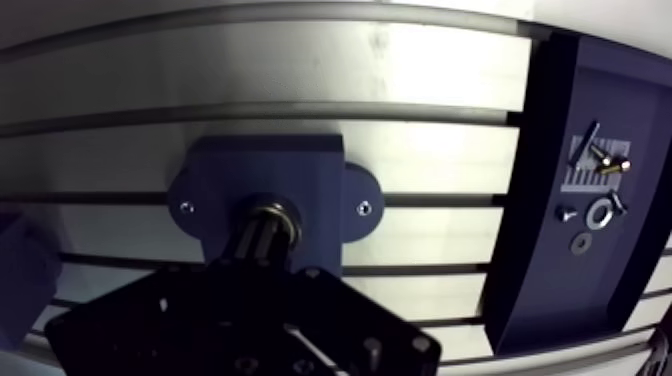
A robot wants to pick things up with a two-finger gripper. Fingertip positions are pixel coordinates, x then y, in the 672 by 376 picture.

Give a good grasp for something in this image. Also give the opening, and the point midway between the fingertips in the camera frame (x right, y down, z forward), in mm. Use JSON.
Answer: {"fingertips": [[591, 217], [638, 189]], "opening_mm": 43, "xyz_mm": [188, 3, 202]}

